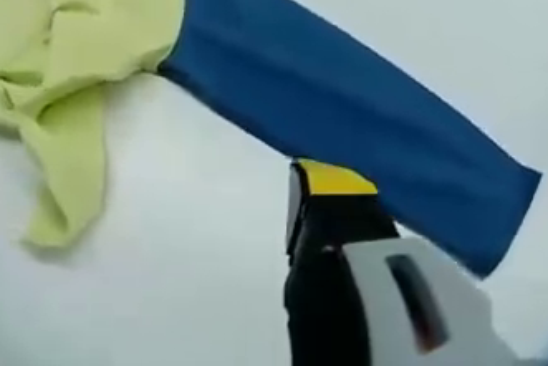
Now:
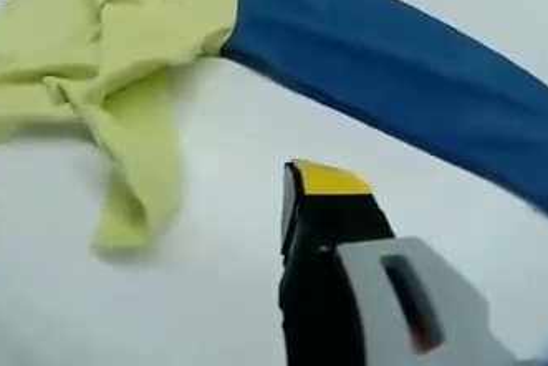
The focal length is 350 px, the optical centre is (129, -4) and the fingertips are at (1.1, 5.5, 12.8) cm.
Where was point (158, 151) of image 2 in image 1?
[85, 163]
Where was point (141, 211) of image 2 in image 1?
[62, 216]
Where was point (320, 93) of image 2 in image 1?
[250, 123]
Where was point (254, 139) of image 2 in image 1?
[178, 160]
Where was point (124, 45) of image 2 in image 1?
[69, 56]
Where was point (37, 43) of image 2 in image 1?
out of view
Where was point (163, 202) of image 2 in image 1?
[84, 210]
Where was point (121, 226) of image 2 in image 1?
[49, 227]
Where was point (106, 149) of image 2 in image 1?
[36, 158]
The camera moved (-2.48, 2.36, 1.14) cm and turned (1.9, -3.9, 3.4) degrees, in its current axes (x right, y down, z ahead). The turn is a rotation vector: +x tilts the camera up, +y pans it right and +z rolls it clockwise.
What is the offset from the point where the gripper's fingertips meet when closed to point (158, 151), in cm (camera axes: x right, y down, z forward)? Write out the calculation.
In image 1: (85, 163)
Lens distortion: too large to triangulate
Depth ≈ 19.4 cm
Right of the camera ≈ 1.7 cm
Down from the camera ≈ 9.2 cm
From the fingertips = (right, down, depth) - fingertips = (1.7, 9.2, 19.4) - (1.1, 5.5, 12.8) = (0.6, 3.7, 6.6) cm
Between the fingers? no
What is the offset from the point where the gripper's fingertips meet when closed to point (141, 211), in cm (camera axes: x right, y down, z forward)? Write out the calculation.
In image 1: (62, 216)
Lens distortion: too large to triangulate
Depth ≈ 16.5 cm
Right of the camera ≈ 0.6 cm
Down from the camera ≈ 11.7 cm
From the fingertips = (right, down, depth) - fingertips = (0.6, 11.7, 16.5) - (1.1, 5.5, 12.8) = (-0.5, 6.2, 3.7) cm
Between the fingers? no
